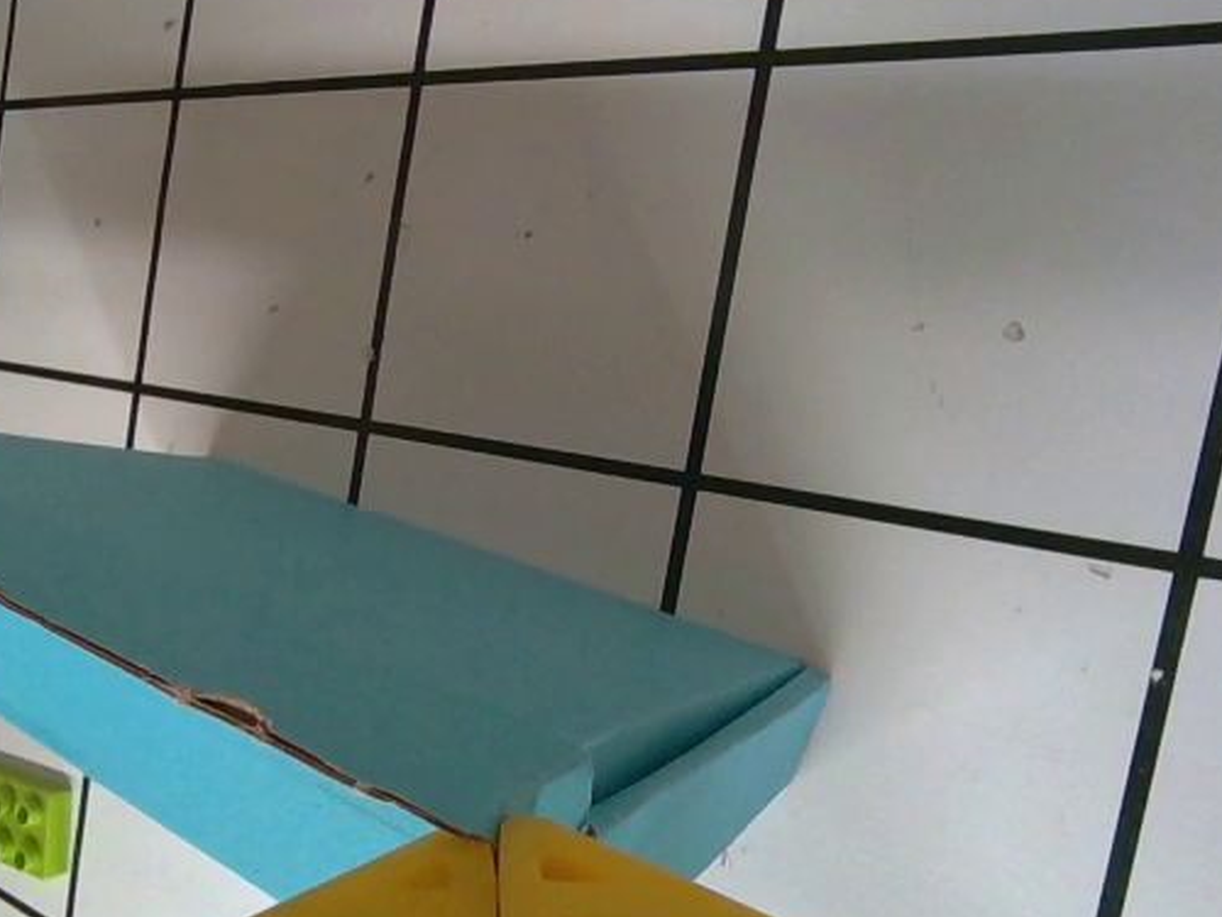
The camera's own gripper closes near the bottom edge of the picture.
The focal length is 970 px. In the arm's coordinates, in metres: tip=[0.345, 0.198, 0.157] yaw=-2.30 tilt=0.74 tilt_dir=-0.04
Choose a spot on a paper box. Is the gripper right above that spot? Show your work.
Paper box: pixel (255, 612)
Spot straight below the gripper: (658, 793)
Offset right in the picture ~ -0.053 m
Offset up in the picture ~ 0.025 m
Picture right, in the arm's axes = (cos(yaw), sin(yaw)) = (cos(-2.30), sin(-2.30)) = (-0.666, -0.746)
Picture up, in the arm's axes = (-sin(yaw), cos(yaw)) = (0.746, -0.666)
Move = offset right * picture right + offset up * picture up = -0.053 * (-0.666, -0.746) + 0.025 * (0.746, -0.666) = (0.054, 0.023) m
New position = tip + move = (0.345, 0.198) + (0.054, 0.023) = (0.399, 0.221) m
Distance to move = sqrt(0.054**2 + 0.023**2) = 0.059 m
Lined up (within 0.02 m)? 0.059 >= 0.02, so no
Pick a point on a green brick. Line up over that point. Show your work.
Green brick: pixel (6, 808)
Spot straight below the gripper: (658, 793)
Offset right in the picture ~ -0.282 m
Offset up in the picture ~ -0.045 m
Picture right, in the arm's axes = (cos(yaw), sin(yaw)) = (cos(-2.30), sin(-2.30)) = (-0.666, -0.746)
Picture up, in the arm's axes = (-sin(yaw), cos(yaw)) = (0.746, -0.666)
Move = offset right * picture right + offset up * picture up = -0.282 * (-0.666, -0.746) + (-0.045) * (0.746, -0.666) = (0.154, 0.240) m
New position = tip + move = (0.345, 0.198) + (0.154, 0.240) = (0.499, 0.438) m
Distance to move = sqrt(0.154**2 + 0.240**2) = 0.285 m
Lined up to begin with (within 0.02 m)? 0.285 >= 0.02, so no
